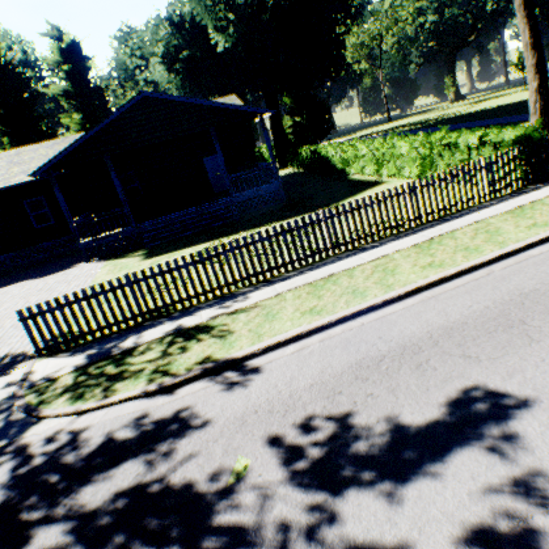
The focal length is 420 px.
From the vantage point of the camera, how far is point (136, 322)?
1035 centimetres

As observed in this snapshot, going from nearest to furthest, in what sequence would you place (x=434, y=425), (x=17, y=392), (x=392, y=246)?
(x=434, y=425) → (x=17, y=392) → (x=392, y=246)

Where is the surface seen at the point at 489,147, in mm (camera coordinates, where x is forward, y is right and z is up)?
(12336, 6684, 3947)

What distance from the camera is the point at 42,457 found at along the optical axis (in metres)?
6.39

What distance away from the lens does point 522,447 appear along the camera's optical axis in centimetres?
403

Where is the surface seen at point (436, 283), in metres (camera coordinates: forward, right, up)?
(7.79, 3.10, -0.16)

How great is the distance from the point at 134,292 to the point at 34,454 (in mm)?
4236

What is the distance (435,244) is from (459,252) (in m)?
0.87

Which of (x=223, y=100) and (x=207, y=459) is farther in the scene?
(x=223, y=100)

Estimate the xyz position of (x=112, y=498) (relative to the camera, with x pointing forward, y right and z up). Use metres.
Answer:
(5.18, -1.86, -2.58)

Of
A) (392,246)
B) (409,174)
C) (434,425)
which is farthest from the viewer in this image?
(409,174)

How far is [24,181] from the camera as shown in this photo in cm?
2232

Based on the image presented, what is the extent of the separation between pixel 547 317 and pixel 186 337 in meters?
6.37

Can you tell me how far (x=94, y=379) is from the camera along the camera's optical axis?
811cm

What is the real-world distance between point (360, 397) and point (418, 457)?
4.07 feet

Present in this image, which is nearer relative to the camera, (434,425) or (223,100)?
(434,425)

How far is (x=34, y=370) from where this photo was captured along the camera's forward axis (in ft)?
31.0

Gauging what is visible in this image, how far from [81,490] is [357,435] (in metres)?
3.42

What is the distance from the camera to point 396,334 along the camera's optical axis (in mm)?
6612

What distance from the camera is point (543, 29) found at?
7148cm

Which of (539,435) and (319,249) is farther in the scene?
(319,249)

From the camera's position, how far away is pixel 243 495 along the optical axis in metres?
4.60

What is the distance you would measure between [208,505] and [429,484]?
228 cm
